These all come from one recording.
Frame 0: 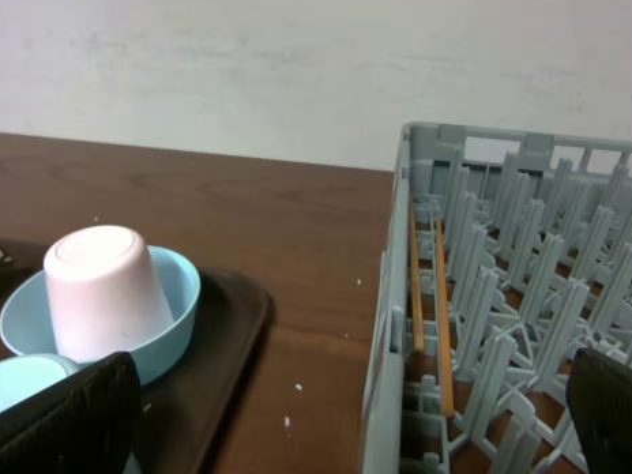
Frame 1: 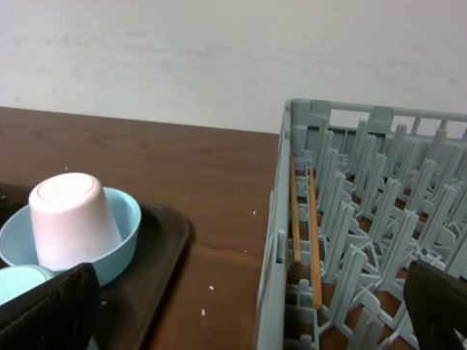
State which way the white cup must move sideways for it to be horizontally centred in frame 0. Right
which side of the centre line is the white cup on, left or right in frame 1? Left
